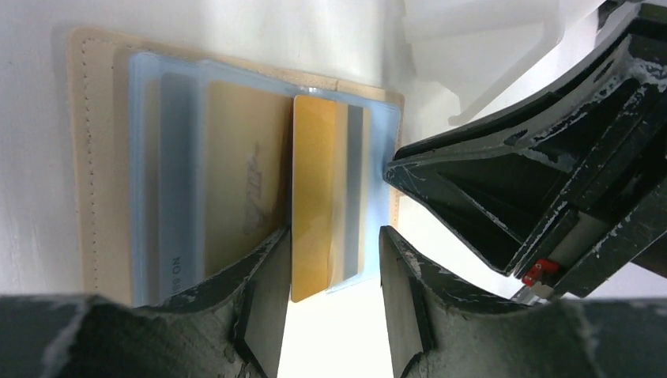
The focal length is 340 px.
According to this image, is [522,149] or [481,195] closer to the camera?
[522,149]

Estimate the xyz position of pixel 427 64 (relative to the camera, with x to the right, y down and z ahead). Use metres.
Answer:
(0.055, -0.073, 0.200)

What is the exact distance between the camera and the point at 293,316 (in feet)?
0.551

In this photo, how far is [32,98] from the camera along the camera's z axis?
9.0 cm

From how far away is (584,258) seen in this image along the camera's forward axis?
12.0cm

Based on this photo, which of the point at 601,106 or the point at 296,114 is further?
the point at 296,114

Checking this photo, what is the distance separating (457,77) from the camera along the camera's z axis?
0.189 m

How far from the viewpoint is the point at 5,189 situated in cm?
8.9

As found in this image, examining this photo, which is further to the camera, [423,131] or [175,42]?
[423,131]

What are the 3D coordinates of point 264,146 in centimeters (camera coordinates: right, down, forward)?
(-2.8, -1.7, 13.9)

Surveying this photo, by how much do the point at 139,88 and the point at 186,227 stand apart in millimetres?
47

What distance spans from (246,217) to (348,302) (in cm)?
9.3

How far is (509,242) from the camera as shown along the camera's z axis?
15.5cm

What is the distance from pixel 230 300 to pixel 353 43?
0.140 metres

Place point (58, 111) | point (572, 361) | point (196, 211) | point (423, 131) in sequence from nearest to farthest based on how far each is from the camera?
point (572, 361) → point (58, 111) → point (196, 211) → point (423, 131)

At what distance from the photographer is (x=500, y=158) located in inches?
5.47

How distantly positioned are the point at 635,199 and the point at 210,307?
0.415ft

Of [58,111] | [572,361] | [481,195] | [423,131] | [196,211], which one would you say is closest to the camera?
[572,361]

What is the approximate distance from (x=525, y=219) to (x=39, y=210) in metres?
0.170

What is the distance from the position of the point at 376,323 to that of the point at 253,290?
0.526 ft

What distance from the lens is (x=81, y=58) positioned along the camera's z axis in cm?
9.6

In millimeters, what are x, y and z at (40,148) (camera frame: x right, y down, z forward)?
(-79, -11, 92)

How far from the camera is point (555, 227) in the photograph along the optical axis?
125 millimetres
